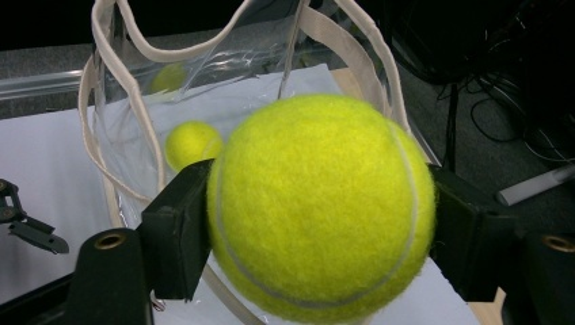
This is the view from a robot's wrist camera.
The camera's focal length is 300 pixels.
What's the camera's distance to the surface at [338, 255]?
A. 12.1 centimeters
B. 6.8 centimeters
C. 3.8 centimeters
B.
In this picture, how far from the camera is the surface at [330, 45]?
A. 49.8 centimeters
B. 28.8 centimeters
B.
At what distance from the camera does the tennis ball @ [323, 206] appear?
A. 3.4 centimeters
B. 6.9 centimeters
B.
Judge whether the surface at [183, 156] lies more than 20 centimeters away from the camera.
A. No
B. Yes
B.
